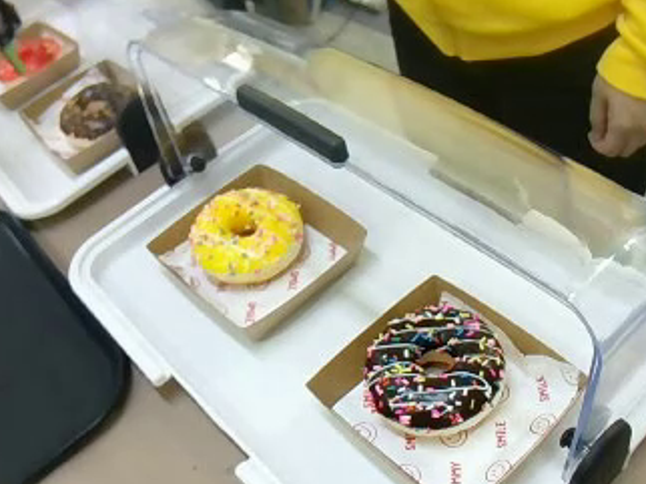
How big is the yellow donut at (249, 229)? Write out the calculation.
Real size ≈ 8.7 cm
Edges: (193, 246), (301, 225)
Size in pixels = sqrt((301 - 193)^2 + (246 - 225)^2) = 110 px
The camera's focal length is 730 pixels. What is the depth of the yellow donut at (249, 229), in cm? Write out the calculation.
Depth = focal length * real size / size in pixels = 730 * 8.7 / 110 = 57.7 cm
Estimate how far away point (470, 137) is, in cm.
40.6
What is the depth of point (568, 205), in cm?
36.8
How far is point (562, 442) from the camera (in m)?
0.431
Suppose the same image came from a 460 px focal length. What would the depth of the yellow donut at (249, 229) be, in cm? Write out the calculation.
Depth = focal length * real size / size in pixels = 460 * 8.7 / 110 = 36.4 cm
